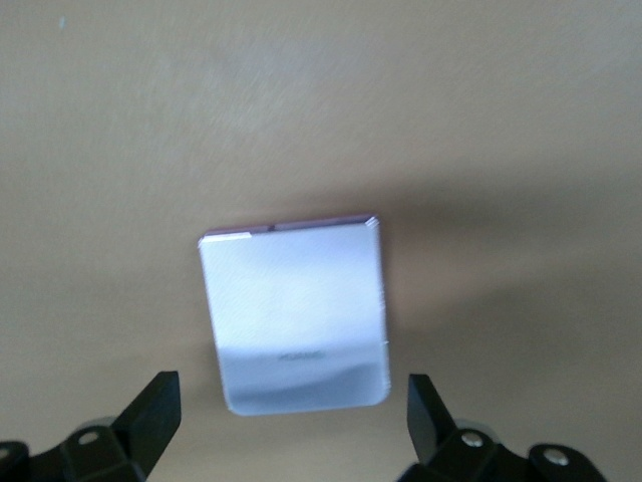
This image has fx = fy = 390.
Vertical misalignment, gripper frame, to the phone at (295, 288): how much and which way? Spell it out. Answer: Up by forty millimetres
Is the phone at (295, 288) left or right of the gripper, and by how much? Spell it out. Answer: Left by one millimetre
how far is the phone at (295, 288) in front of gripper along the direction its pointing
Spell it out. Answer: Six millimetres
